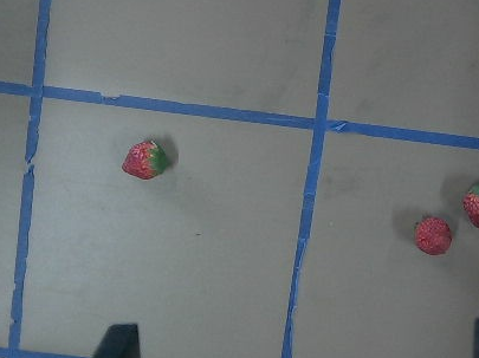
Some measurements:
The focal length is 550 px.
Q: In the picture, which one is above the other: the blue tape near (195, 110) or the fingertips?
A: The blue tape near (195, 110)
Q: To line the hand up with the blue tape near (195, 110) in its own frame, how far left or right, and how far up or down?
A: Left: 0.072 metres, up: 0.048 metres
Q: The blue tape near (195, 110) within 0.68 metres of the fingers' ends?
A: Yes
